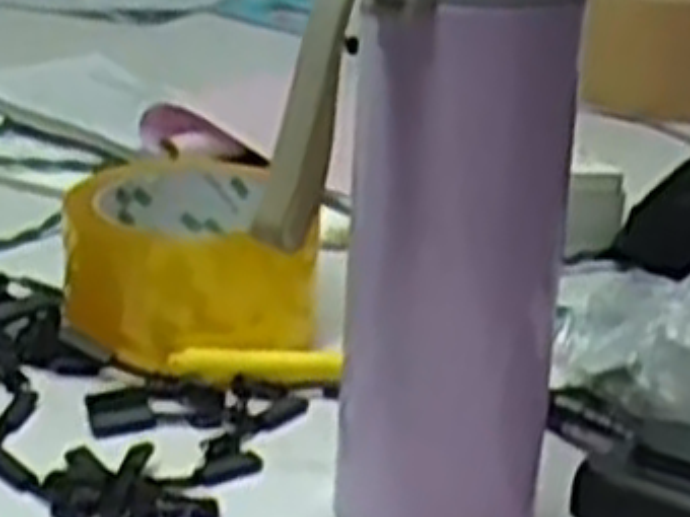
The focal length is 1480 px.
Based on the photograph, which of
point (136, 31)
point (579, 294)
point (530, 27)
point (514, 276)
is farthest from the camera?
point (136, 31)

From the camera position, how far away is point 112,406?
0.535 metres

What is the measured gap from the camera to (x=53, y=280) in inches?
24.43

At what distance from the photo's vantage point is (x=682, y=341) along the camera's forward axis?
0.529 metres

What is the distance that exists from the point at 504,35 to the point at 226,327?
0.230 m

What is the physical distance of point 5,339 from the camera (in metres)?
0.568

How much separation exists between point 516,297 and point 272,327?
152mm

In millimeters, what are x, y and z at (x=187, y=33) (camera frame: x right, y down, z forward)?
(-116, -166, 1086)

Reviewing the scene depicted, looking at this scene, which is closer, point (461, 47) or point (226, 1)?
point (461, 47)

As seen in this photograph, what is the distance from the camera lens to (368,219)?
446 mm

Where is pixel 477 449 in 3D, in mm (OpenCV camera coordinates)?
(41, 59, 473)

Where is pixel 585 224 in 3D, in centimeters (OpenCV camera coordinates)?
(10.8, -1.6, 68.5)

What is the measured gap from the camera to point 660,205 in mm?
685

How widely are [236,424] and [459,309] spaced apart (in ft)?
0.374

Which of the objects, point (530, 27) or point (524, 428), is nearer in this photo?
point (530, 27)

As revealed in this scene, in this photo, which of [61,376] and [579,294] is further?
[579,294]

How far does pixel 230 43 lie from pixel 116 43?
0.093 metres

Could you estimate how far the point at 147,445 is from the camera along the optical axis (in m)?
0.508

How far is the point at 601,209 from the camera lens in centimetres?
68.3

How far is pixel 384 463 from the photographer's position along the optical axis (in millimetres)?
468

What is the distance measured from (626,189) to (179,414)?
0.256m

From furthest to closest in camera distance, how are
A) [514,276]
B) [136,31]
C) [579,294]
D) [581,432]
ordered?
[136,31]
[579,294]
[581,432]
[514,276]

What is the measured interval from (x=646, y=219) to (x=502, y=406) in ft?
0.833
